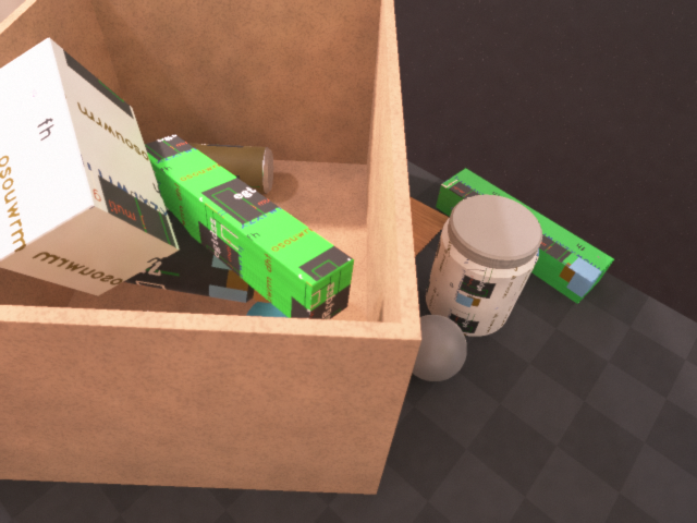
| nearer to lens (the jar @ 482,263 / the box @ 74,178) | The box |
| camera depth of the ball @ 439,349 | 16 inches |
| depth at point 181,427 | 11 inches |
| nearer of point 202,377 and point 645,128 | Point 202,377 |
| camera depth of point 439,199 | 22 inches |
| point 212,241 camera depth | 13 inches |
